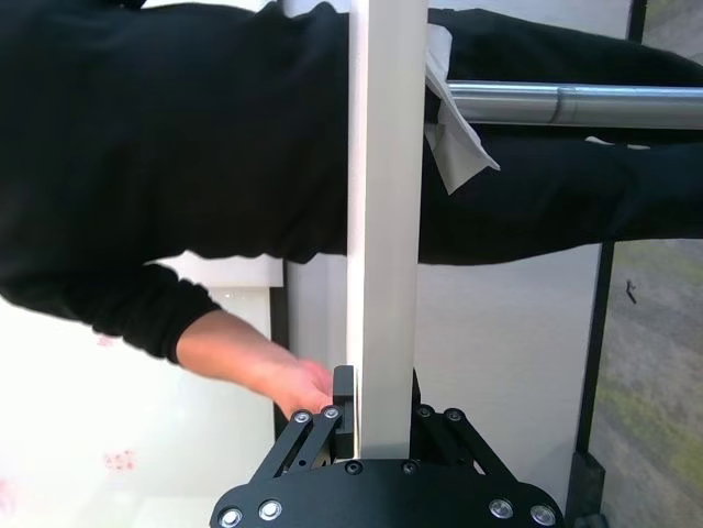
* **nearer the camera, point 593,384 or point 129,284:** Point 129,284
* **which nearer point 63,399 or point 669,496:** Point 669,496
* **depth at point 588,400:** 1404 millimeters
* **Euclidean point 588,400–point 37,23:** 1628 millimeters
* **point 216,204 distance from viewpoint:** 548 millimeters
* **spatial distance point 669,496 to point 129,284:** 1343 millimeters
* **point 37,23 range from camera:** 471 millimeters
* **point 593,384 → point 63,399 length:** 1684 millimeters
